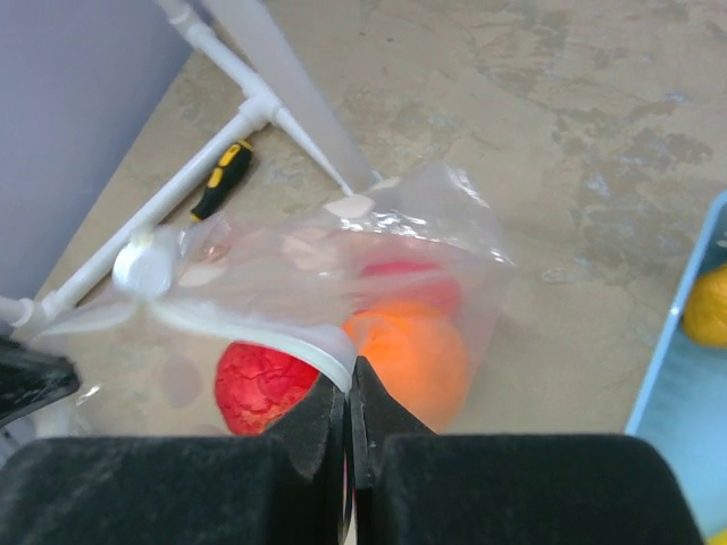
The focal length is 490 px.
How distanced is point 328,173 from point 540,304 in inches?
9.89

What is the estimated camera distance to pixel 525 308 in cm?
41.6

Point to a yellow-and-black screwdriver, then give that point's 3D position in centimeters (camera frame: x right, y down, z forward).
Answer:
[222, 179], at (-15.4, -10.1, 53.6)

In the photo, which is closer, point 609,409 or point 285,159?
point 609,409

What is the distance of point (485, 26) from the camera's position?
20.36 inches

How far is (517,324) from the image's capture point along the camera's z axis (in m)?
0.414

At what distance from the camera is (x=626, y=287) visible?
39.6 cm

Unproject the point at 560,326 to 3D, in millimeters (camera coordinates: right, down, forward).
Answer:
(160, 44, 403)

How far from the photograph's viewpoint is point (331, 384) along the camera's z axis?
0.367ft

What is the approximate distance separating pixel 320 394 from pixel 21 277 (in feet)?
2.154

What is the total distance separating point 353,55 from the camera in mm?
563

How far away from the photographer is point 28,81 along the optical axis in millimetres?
534

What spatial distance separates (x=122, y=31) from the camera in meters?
0.595

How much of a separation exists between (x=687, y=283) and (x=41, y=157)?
2.160ft

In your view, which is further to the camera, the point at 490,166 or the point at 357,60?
the point at 357,60

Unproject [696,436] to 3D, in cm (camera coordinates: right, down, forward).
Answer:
(23.6, 11.6, 34.8)

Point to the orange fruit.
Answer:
(420, 352)

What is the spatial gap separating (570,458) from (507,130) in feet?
1.572

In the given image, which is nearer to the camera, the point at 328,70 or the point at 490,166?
the point at 490,166
